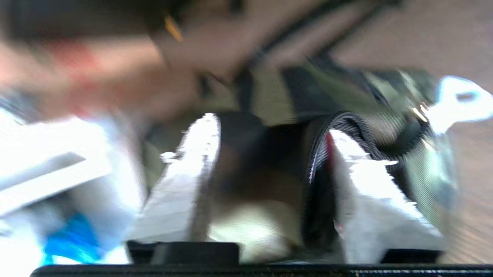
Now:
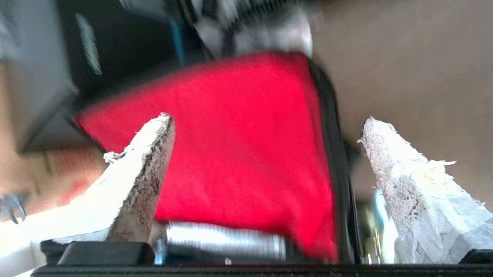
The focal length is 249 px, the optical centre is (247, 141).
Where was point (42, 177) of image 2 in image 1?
[37, 70]
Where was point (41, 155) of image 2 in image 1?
[27, 45]
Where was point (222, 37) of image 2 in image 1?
out of view
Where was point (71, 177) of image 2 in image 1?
[69, 72]
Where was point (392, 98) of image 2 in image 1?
out of view
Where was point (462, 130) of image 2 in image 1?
out of view
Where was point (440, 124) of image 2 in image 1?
out of view
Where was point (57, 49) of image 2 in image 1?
out of view
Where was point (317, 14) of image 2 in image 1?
out of view
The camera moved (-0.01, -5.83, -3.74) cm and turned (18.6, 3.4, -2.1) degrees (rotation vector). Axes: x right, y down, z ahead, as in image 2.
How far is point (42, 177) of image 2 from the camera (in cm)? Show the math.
Same point in image 1: (37, 70)
Lens distortion: small
Corrected for the turn = (37, 70) rotated by (-18.6, -3.4, 2.1) degrees = (22, 143)
Shift in y = 143 - 177 = -34 px
Pixels from centre = 143 - 141 = 2 px
Depth = (focal length * move down - pixels from centre * move ahead) / shift = (249 * (-5.83) - 2 * (-3.74)) / (-34) = (-1451.67 - (-7.48)) / (-34) = -1444.19 / (-34) = 42.5 cm
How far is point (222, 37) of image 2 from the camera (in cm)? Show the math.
Same point in image 1: out of view, so can't triangulate
Depth: about 40.5 cm
